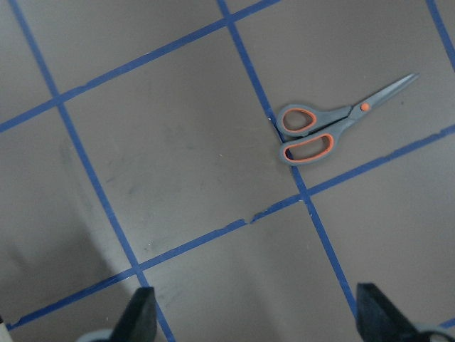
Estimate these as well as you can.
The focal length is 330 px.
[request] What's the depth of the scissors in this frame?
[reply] 42 centimetres
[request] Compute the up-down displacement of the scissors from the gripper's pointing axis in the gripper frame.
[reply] Up: 9 centimetres
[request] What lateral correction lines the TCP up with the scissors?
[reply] Right: 11 centimetres
